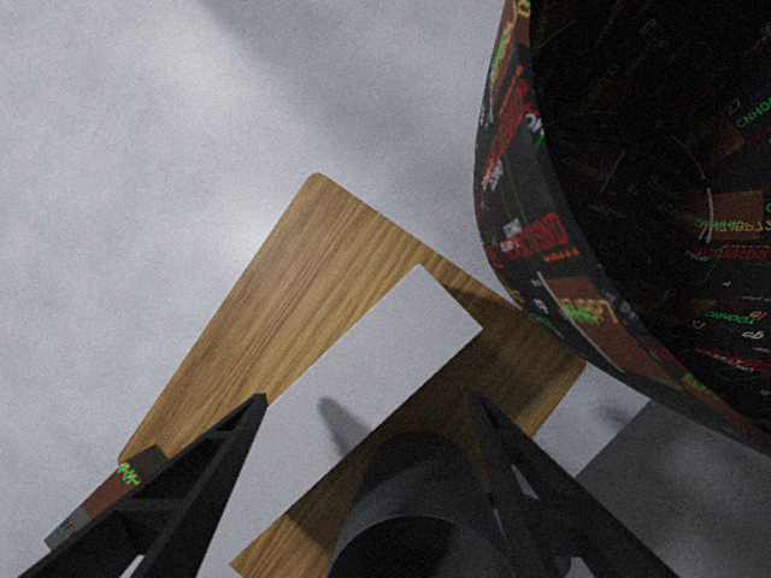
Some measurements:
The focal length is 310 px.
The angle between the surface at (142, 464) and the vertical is 0 deg.
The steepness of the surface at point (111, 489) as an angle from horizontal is 0 deg.
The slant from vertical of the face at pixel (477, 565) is 3 deg.
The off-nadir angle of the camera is 6 deg.
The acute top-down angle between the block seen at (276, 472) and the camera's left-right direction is 44 deg.
